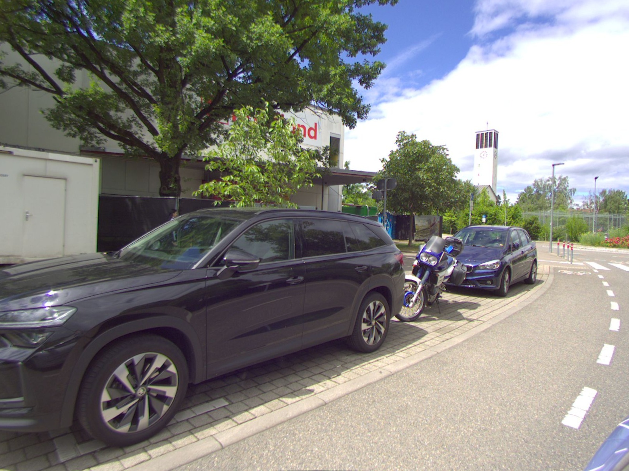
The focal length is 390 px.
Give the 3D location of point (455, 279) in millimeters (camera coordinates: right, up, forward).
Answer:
(2614, -787, 7217)

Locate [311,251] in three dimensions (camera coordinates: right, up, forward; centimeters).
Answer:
(-3, -15, 387)

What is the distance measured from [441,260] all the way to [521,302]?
2.92 m

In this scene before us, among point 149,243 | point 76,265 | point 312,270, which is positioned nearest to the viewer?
point 76,265

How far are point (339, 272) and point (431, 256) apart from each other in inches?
109

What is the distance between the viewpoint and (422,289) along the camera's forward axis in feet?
20.4

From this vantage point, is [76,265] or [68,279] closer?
[68,279]

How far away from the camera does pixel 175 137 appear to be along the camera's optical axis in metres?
10.8

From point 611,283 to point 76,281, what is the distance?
12740 mm

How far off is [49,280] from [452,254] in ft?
21.3

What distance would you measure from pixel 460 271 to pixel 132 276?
5951 mm

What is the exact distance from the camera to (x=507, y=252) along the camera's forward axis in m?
8.83

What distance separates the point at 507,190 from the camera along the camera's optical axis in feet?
179

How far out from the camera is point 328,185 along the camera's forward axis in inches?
1272

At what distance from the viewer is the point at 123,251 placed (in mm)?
3912

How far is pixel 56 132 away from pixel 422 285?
21.7 m

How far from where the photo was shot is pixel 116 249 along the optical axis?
4.01m

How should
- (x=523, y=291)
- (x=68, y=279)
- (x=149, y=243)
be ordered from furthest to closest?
(x=523, y=291) > (x=149, y=243) > (x=68, y=279)

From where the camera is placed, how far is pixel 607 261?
18021 millimetres

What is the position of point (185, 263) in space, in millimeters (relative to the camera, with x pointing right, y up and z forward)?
(-1003, -214, 3059)

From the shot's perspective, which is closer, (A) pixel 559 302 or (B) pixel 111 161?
(A) pixel 559 302

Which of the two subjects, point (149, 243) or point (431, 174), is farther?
point (431, 174)

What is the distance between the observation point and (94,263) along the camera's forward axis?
3.10 m
